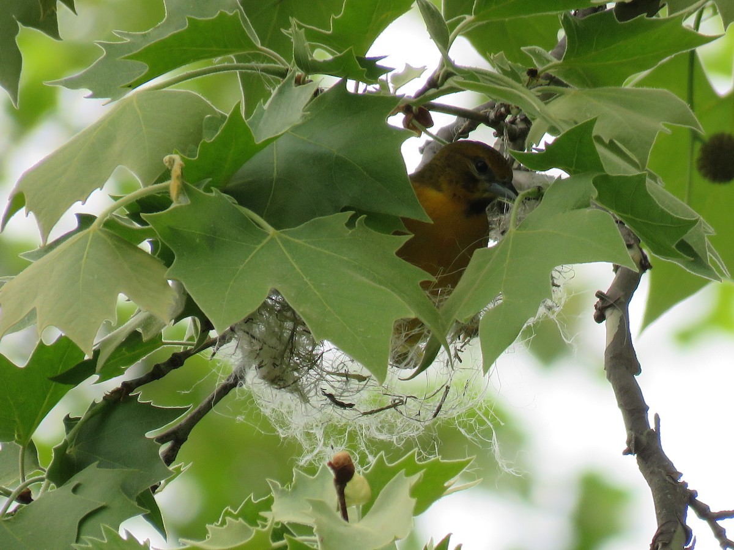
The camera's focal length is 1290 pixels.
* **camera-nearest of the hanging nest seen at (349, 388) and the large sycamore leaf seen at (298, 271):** The large sycamore leaf.
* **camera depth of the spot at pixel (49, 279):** 44.4 cm.
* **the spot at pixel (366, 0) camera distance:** 47.4 cm.
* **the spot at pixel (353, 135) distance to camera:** 45.8 cm.
